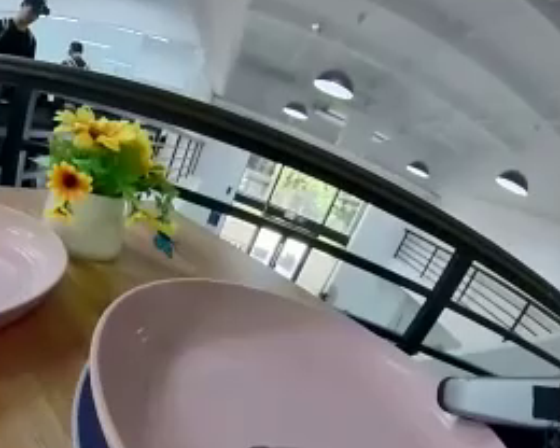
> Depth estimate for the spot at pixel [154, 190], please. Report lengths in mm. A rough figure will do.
368
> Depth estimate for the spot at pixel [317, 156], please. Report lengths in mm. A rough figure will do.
879
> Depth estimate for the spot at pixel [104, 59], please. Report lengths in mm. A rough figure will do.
4480
